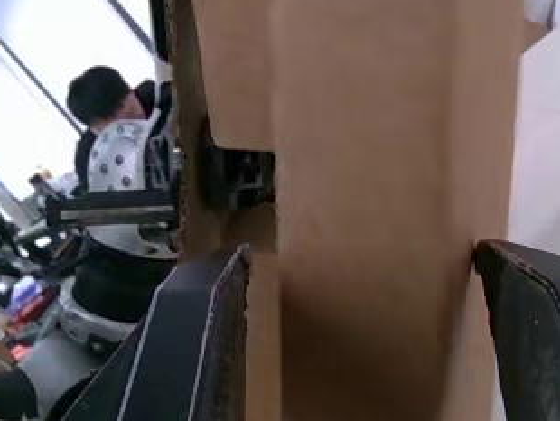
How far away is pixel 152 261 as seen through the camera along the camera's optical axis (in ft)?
0.99

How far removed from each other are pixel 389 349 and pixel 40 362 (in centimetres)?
29.2

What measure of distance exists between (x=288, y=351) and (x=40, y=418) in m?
0.28

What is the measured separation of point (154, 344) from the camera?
0.07 m

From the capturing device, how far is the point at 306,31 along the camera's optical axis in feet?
0.28

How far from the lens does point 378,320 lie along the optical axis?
0.09 m

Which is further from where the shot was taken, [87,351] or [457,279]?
[87,351]

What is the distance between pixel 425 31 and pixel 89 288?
0.839 feet

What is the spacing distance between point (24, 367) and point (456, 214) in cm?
31.9

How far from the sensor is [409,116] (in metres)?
0.08

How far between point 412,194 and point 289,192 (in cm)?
1.5

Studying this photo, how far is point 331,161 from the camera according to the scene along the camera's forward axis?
0.09 m

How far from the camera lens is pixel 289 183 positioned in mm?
90

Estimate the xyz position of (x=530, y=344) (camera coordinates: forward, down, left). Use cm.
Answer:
(7.7, 1.5, -2.8)

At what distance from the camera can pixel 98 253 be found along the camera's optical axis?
302 millimetres

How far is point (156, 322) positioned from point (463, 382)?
0.158 ft

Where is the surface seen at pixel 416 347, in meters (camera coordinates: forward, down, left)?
(0.088, 0.017, -0.017)

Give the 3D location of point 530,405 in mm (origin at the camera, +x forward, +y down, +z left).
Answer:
(77, 22, -28)

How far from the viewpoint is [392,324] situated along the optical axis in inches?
3.47
